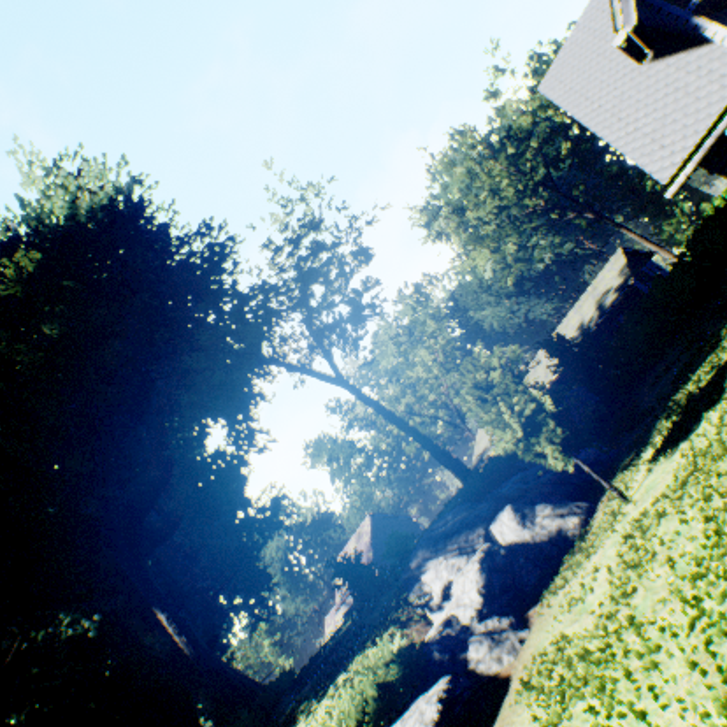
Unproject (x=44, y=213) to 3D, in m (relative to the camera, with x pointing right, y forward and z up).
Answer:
(-15.04, 25.39, 7.12)

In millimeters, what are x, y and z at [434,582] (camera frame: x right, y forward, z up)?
(1900, 16115, -5929)

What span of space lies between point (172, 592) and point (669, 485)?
32.1m

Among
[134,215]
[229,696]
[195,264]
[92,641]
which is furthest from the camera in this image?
[92,641]

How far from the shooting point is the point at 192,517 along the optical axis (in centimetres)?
3777

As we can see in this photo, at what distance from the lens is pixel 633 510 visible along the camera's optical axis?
13.0m

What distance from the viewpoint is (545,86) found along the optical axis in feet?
46.8

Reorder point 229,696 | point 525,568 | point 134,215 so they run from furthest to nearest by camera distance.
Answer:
point 134,215 > point 229,696 > point 525,568

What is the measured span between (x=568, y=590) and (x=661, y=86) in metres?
10.2

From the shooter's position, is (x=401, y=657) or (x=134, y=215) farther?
(x=134, y=215)

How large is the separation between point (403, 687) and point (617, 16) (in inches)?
538

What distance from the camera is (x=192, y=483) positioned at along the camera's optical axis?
38377 mm

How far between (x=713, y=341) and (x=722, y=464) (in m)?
10.2

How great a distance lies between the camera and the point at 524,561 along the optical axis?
49.8 feet

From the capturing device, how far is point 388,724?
1260 cm

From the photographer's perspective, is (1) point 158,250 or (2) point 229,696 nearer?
(2) point 229,696

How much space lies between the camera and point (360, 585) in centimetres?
4691

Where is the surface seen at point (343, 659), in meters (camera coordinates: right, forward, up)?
(-0.66, 17.35, -8.62)

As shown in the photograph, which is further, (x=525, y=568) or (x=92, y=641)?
(x=92, y=641)

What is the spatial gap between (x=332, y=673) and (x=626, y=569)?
33.2 ft

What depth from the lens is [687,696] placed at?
617cm

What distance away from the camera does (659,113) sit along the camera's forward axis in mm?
9792

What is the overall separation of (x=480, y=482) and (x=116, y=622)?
848 inches
